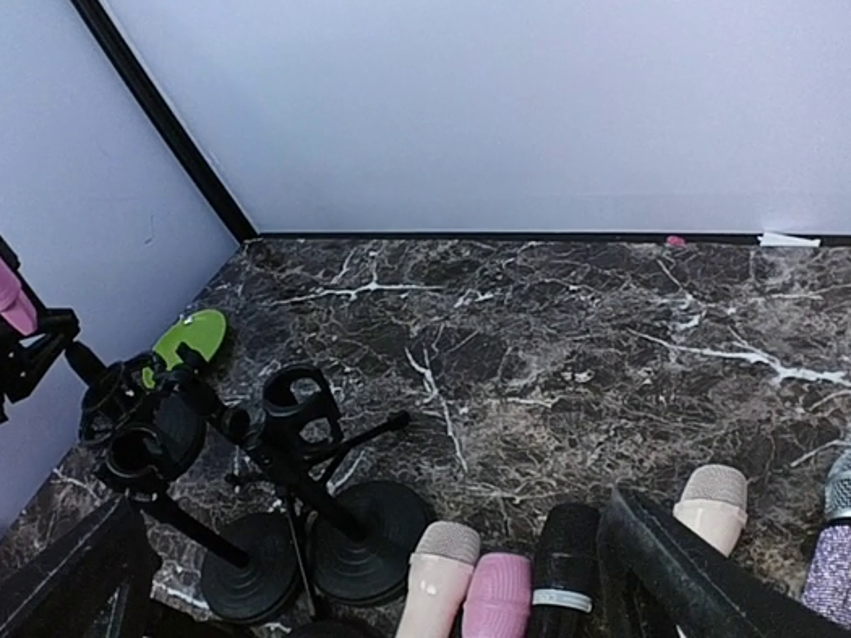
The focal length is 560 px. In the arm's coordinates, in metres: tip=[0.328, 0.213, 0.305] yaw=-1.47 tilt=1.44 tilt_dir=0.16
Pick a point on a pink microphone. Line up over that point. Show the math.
Pink microphone: at (498, 601)
Going straight down, the gripper lands: below the image
Gap right in the image ~ -0.037 m
Gap up in the image ~ 0.072 m
Image right, in the arm's axes = (cos(yaw), sin(yaw)) = (cos(-1.47), sin(-1.47)) = (0.101, -0.995)
Image up, in the arm's axes = (-sin(yaw), cos(yaw)) = (0.995, 0.101)
Move = gap right * image right + gap up * image up = -0.037 * (0.101, -0.995) + 0.072 * (0.995, 0.101) = (0.068, 0.044) m
Goal = tip + move = (0.328, 0.213) + (0.068, 0.044) = (0.396, 0.257) m
Distance to move = sqrt(0.068**2 + 0.044**2) = 0.081 m
Lined up before moving (within 0.02 m)? 0.081 >= 0.02, so no
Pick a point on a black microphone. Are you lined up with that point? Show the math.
Black microphone: at (568, 548)
Going straight down, the gripper lands: below the image
Gap right in the image ~ 0.012 m
Gap up in the image ~ 0.095 m
Image right, in the arm's axes = (cos(yaw), sin(yaw)) = (cos(-1.47), sin(-1.47)) = (0.101, -0.995)
Image up, in the arm's axes = (-sin(yaw), cos(yaw)) = (0.995, 0.101)
Move = gap right * image right + gap up * image up = 0.012 * (0.101, -0.995) + 0.095 * (0.995, 0.101) = (0.096, -0.002) m
Goal = tip + move = (0.328, 0.213) + (0.096, -0.002) = (0.424, 0.211) m
Distance to move = sqrt(0.096**2 + (-0.002)**2) = 0.096 m
Lined up (within 0.02 m)? 0.096 >= 0.02, so no
